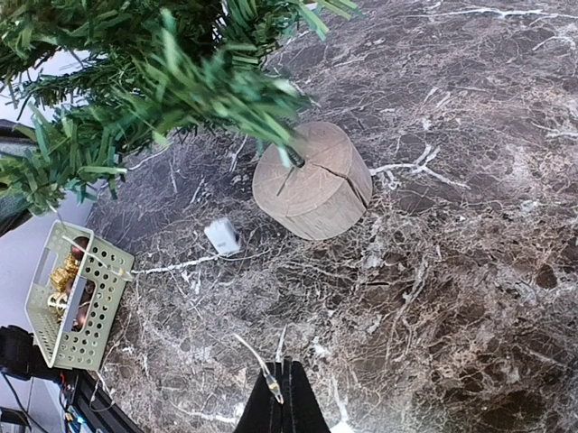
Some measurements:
Prompt: Pixel (305, 234) or pixel (111, 385): which one is nearer the camera?
Response: pixel (305, 234)

Prompt: What's the depth to pixel (502, 110) in inches? Number only.
Response: 8.5

Prompt: Nearer to camera: pixel (219, 397), or pixel (135, 191)?
Response: pixel (219, 397)

Prompt: In this photo, does pixel (211, 179) lie less than 20 inches from the point the shot was taken from? True or false?
Response: True

Prompt: Estimate the true distance between pixel (502, 110) and pixel (135, 191). Give it in inches. Number only.
Response: 22.0

